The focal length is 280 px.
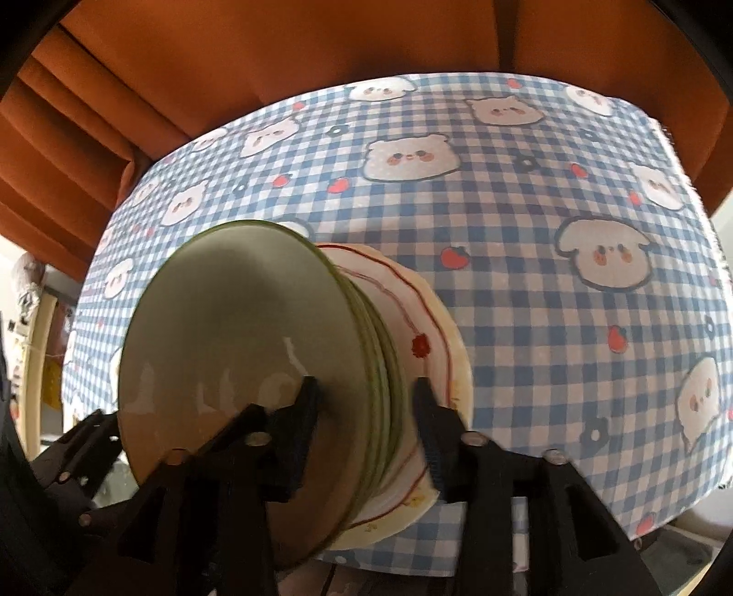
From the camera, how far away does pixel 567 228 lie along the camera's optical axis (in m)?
0.20

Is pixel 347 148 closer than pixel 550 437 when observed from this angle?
No

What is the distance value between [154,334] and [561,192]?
33.9cm

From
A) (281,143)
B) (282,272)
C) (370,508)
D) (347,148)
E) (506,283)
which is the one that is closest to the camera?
(282,272)

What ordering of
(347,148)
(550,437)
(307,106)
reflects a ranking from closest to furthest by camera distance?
(550,437) → (347,148) → (307,106)

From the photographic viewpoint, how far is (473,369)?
0.18 metres

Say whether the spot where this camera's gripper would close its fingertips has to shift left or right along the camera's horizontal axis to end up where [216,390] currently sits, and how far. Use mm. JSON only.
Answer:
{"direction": "left", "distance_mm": 80}

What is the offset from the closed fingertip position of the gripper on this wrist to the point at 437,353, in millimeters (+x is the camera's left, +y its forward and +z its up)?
(-37, 12, 17)

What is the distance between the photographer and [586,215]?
19.5cm

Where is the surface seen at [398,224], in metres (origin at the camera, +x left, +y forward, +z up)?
(-0.030, 0.237, 0.079)

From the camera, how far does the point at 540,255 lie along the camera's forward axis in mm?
197

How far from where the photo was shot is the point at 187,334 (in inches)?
4.76

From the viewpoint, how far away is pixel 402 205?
24.3 centimetres

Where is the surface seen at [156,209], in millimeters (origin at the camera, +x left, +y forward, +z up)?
(371, 378, 188)

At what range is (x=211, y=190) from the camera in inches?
13.27

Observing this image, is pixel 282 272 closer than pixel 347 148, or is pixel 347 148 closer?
pixel 282 272

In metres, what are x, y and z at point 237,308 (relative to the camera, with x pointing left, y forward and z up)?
(0.059, 0.122, 0.003)

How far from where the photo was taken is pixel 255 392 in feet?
0.44

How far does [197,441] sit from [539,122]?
0.46 meters

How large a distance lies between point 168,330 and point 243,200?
24.7 centimetres

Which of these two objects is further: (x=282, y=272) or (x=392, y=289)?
(x=392, y=289)

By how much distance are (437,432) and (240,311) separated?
9.8 cm

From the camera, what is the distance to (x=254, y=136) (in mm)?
359

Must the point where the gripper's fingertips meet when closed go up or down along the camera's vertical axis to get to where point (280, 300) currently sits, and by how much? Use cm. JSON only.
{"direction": "up", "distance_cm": 4.3}

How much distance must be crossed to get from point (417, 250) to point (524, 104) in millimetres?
299

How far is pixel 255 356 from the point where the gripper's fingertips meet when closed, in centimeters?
5.7

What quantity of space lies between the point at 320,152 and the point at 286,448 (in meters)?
0.33
